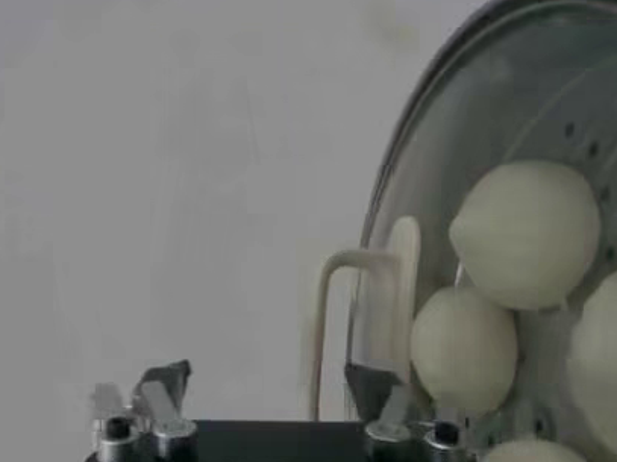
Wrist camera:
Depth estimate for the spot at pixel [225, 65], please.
About 580 millimetres
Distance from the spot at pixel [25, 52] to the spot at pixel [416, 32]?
About 459 millimetres
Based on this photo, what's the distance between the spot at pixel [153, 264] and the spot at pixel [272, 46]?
About 289 millimetres
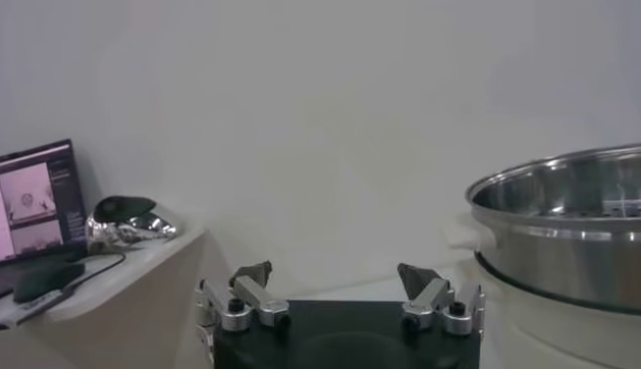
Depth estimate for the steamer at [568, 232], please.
About 258 millimetres
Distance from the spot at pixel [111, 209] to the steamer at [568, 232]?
About 750 millimetres
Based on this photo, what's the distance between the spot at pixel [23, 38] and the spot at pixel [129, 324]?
About 693 millimetres
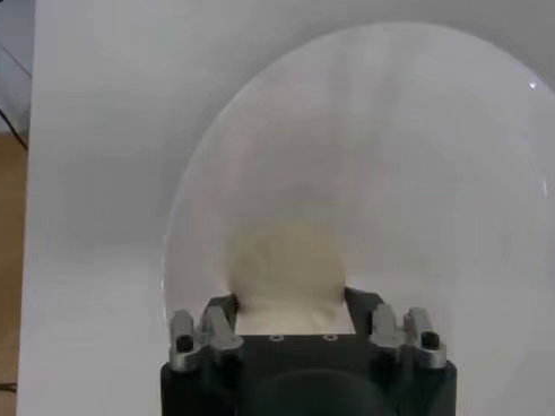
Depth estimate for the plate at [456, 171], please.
About 260 millimetres
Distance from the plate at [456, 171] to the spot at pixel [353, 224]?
About 83 millimetres
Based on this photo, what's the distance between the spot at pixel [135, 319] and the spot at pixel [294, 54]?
About 189 millimetres
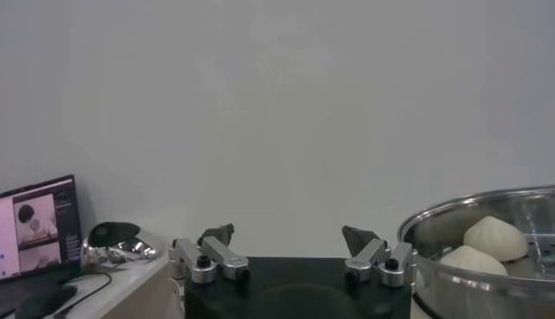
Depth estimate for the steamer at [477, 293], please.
About 264 millimetres
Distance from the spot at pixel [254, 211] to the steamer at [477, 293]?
About 524 millimetres
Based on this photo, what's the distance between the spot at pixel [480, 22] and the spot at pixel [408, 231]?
About 523 millimetres
